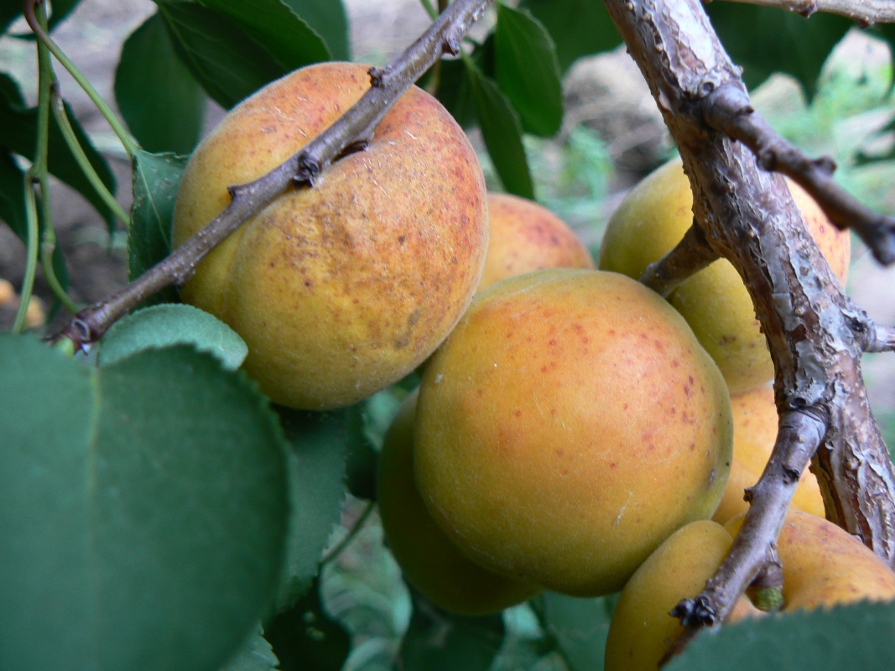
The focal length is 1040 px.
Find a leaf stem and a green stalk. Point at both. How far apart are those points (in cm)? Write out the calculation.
Leaf stem: at (82, 158), depth ≈ 16.8 cm
Green stalk: at (30, 254), depth ≈ 16.1 cm
Gap across the image ≈ 1.7 cm
Depth gap = 16.8 - 16.1 = 0.7 cm
Total distance = √(gap across the image² + depth gap²) = √(1.7² + 0.7²) = 1.8 cm
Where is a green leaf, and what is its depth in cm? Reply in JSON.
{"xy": [310, 492], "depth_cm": 17.2}
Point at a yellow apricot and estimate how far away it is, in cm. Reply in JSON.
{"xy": [337, 240], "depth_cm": 14.5}
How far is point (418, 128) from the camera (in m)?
0.155
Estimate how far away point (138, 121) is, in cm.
22.4
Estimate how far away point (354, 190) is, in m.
0.146
